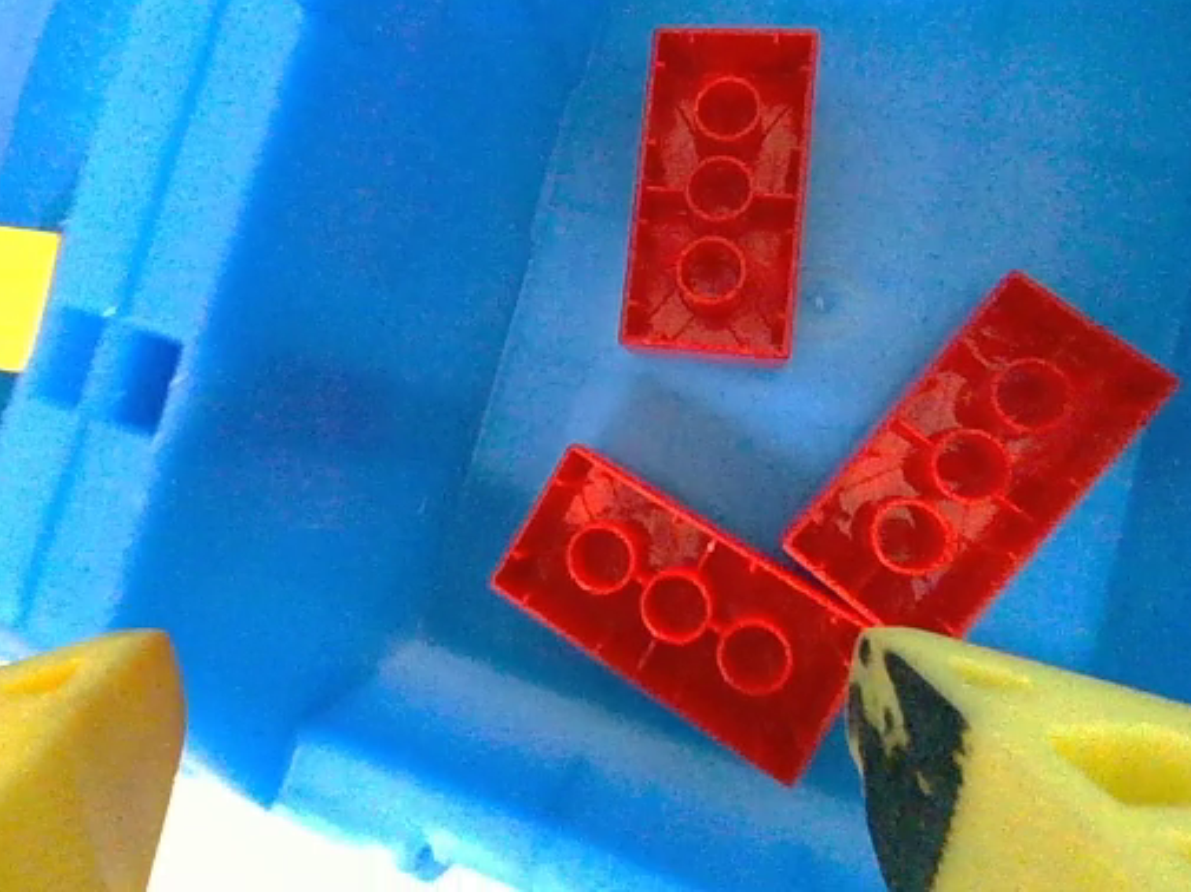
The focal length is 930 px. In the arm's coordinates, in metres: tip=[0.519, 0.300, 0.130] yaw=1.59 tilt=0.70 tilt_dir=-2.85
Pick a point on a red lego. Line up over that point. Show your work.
Red lego: at (689, 614)
Going straight down, the gripper lands at: (613, 606)
Offset right in the image ≈ 0.014 m
Offset up in the image ≈ -0.001 m
Image right, in the arm's axes = (cos(yaw), sin(yaw)) = (cos(1.59), sin(1.59)) = (-0.019, 1.000)
Image up, in the arm's axes = (-sin(yaw), cos(yaw)) = (-1.000, -0.019)
Move = offset right * image right + offset up * image up = 0.014 * (-0.019, 1.000) + (-0.001) * (-1.000, -0.019) = (0.001, 0.014) m
New position = tip + move = (0.519, 0.300) + (0.001, 0.014) = (0.520, 0.314) m
Length of the move = sqrt(0.001^2 + 0.014^2) = 0.014 m
Lined up to begin with (within 0.02 m)? 0.014 < 0.02, so yes
